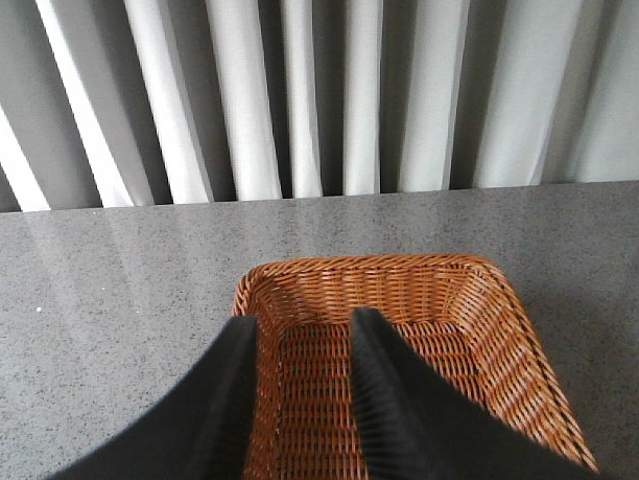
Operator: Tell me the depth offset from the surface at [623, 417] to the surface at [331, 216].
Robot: 0.239m
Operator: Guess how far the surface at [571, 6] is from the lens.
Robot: 0.552m
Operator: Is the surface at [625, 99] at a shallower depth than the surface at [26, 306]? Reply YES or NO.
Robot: NO
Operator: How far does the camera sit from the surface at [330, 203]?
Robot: 0.692m
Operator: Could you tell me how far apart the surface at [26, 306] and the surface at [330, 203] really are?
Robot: 0.377m
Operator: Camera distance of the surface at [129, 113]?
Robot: 0.638m
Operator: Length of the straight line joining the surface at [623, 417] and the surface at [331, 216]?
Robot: 0.375m
